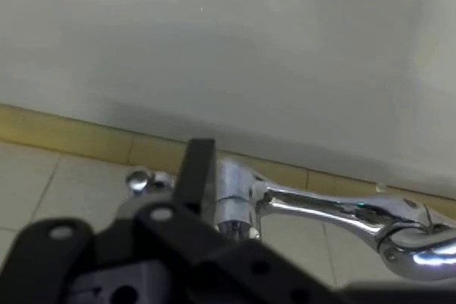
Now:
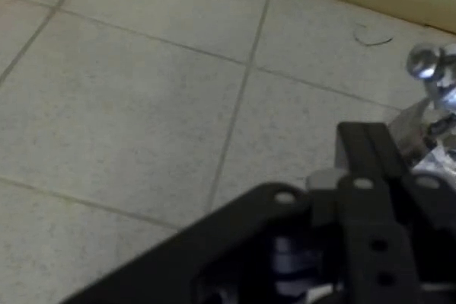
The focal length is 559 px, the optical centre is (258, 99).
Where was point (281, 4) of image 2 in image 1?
[66, 173]
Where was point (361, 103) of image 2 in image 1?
hidden
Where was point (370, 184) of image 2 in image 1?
on the gripper
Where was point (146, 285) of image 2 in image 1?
on the gripper
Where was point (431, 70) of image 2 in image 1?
moved
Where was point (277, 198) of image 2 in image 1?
on the gripper
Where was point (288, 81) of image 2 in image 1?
hidden
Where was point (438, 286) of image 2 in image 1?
on the gripper
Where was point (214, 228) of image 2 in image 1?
on the gripper
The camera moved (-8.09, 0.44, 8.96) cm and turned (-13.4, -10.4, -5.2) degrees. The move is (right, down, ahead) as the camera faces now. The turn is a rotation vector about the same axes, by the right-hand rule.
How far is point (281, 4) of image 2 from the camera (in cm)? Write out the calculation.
Same point in image 1: (66, 173)
Lens distortion: small
Corrected for the turn = (66, 173) rotated by (13.4, 10.4, 5.2) degrees = (174, 29)
Shift in x = 174 − 281 = -107 px
Pixels from centre = 174 − 258 = -84 px
Depth = (focal length × move right − pixels from centre × move ahead) / shift = (559 × (-8.09) − (-84) × 8.96) / (-107) = (-4522.31 − (-752.64)) / (-107) = -3769.67 / (-107) = 35.2 cm
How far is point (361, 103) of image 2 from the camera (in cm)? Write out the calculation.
Same point in image 1: hidden, so can't triangulate
Estimated depth ≈ 30.8 cm
